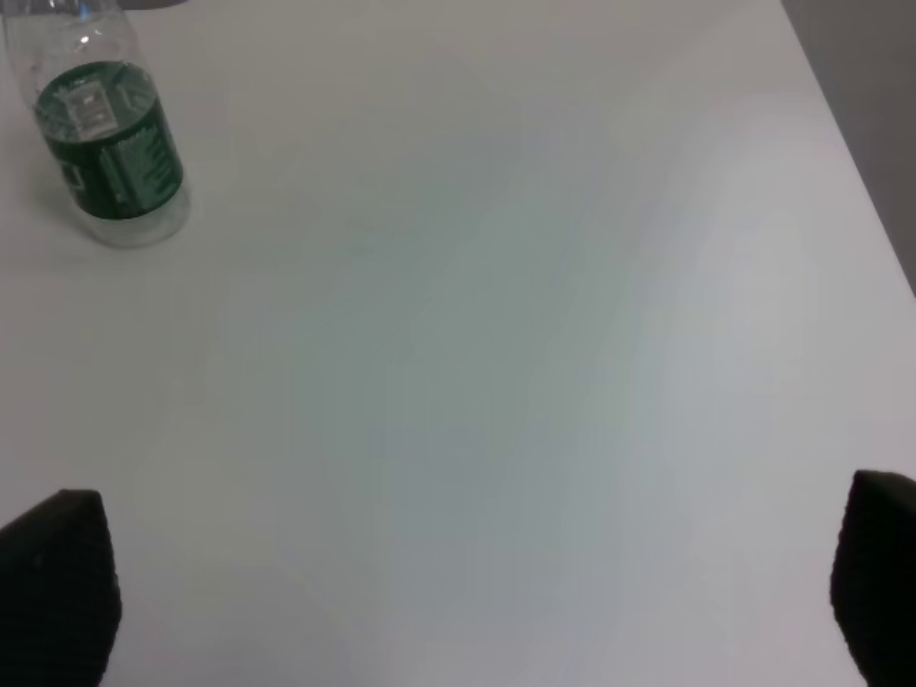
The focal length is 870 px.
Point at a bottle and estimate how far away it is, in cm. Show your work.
Position in the image: (108, 143)
Edge pixels: (42, 135), (157, 90)
Apparent size = √((157 − 42)² + (135 − 90)²) = 123 px
Actual size ≈ 5.2 cm
Depth = focal length × actual size / apparent size = 870 × 5.2 / 123 = 36.8 cm
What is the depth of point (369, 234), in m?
0.468
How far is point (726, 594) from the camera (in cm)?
35.5
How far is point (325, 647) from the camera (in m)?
0.330
